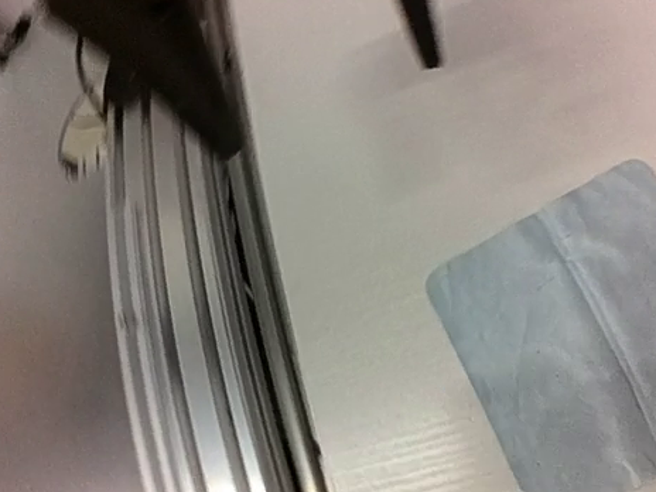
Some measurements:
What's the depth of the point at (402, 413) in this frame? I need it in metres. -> 0.227 m or so.
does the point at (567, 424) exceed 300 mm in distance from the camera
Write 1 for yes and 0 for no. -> 0
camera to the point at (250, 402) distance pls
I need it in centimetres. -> About 25.4 cm from the camera.
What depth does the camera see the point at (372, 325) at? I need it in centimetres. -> It's 24.6 cm away.
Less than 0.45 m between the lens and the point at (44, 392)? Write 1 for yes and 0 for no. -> 1
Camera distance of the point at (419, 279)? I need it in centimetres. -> Looks like 24.3 cm.
